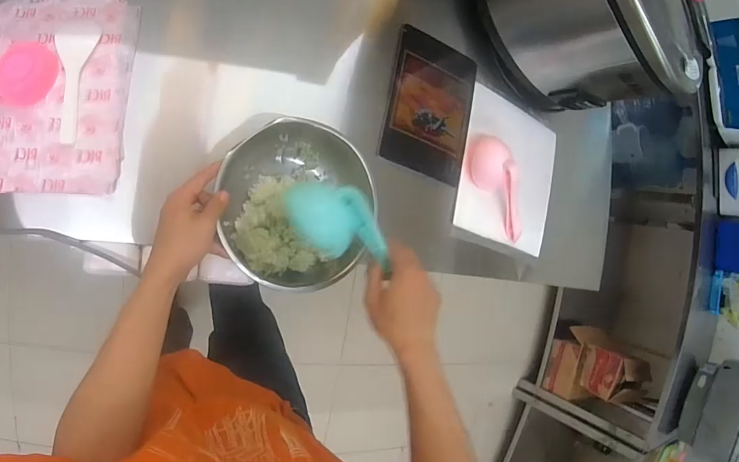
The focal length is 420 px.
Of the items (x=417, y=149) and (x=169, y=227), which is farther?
(x=417, y=149)

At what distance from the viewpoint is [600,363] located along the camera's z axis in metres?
1.597

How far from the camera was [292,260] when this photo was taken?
536 millimetres

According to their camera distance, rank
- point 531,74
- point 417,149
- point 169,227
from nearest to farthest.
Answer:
1. point 169,227
2. point 531,74
3. point 417,149

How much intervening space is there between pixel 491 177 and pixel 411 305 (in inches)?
15.24

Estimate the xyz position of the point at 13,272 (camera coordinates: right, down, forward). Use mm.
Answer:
(-1097, 100, 963)

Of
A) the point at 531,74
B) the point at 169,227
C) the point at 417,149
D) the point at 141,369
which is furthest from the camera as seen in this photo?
the point at 417,149

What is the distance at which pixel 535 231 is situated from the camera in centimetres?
81.6

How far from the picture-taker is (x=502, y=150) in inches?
28.83

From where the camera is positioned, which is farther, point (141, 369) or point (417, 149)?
point (417, 149)

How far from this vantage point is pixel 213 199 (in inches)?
17.72

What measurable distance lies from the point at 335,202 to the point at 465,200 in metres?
0.330

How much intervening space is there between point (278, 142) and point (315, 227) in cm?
17.2

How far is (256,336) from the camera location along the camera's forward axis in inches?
30.29

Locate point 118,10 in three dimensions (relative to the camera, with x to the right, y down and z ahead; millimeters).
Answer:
(-316, -319, 444)

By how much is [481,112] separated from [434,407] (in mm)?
535

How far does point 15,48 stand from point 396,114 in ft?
1.844

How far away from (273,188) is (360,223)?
13.7cm

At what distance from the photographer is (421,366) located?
1.331ft

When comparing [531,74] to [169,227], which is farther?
[531,74]

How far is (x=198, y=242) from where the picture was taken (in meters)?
0.409

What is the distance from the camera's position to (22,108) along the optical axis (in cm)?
38.8

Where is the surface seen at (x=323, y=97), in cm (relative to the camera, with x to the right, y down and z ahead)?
(-12.8, -41.8, 127.2)
